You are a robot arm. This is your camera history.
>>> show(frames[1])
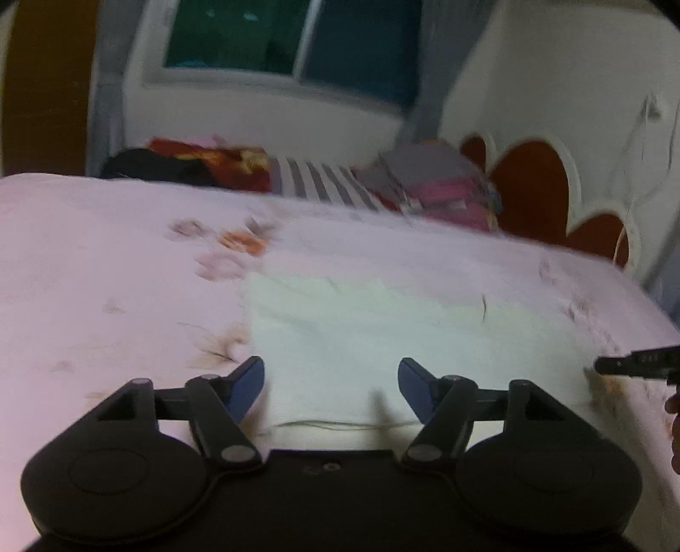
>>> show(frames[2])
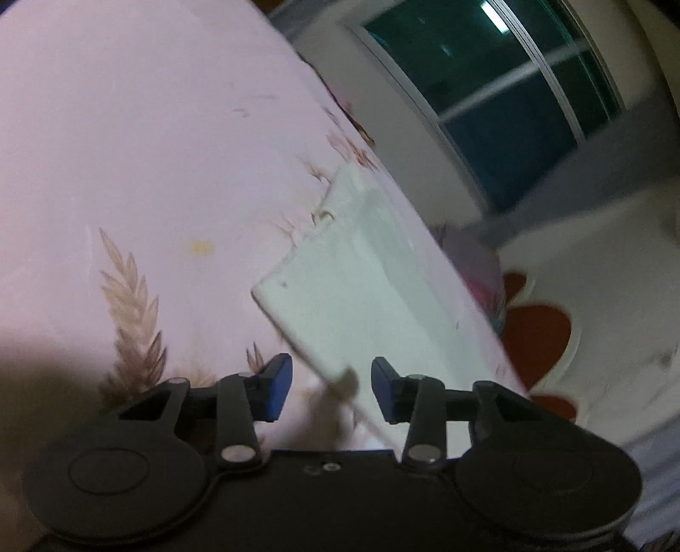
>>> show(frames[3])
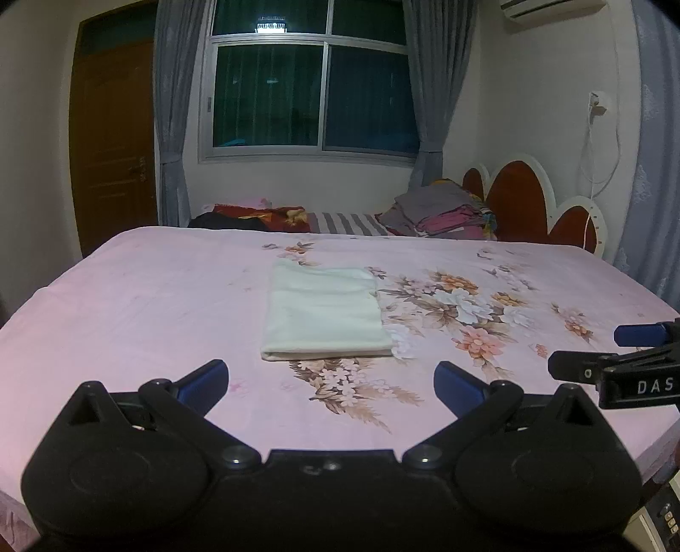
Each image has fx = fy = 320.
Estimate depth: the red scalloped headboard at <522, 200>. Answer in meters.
1.59 meters
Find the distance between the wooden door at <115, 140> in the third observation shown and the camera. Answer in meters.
1.73 meters
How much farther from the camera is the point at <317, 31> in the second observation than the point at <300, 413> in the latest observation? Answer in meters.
1.12 meters
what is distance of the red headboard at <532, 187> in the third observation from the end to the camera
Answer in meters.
1.32 meters
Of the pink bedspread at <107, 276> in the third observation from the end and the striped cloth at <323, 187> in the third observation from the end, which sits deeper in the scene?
the striped cloth
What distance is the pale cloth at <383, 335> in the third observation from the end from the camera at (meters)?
0.28 meters
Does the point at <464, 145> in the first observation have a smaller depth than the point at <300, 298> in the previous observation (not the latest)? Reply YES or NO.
NO
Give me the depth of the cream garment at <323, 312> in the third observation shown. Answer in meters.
0.47 meters
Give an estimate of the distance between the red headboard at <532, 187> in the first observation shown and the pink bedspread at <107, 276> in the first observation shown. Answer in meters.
1.70 meters
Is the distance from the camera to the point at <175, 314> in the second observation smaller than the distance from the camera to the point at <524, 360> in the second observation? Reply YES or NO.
YES
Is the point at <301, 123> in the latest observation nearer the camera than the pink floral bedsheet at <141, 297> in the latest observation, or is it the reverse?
the pink floral bedsheet at <141, 297> in the latest observation
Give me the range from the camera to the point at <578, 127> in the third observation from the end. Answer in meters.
1.04 meters
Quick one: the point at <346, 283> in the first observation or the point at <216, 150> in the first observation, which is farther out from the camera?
the point at <216, 150> in the first observation
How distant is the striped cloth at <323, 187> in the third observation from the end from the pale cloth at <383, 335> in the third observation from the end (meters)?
1.27 meters
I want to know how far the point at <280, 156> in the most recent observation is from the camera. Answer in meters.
2.13 meters
